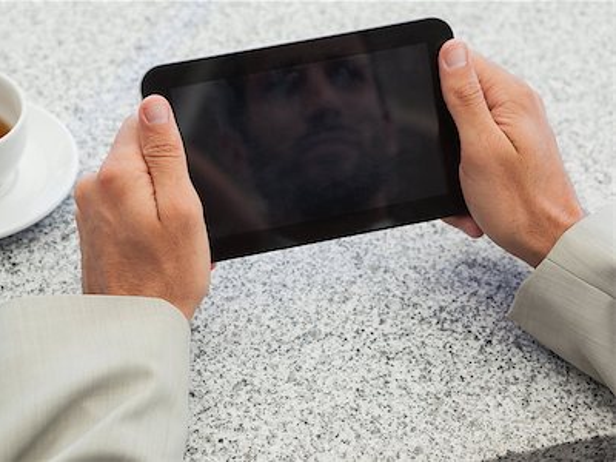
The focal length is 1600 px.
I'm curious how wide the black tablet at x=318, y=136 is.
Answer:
Approximately 165 mm
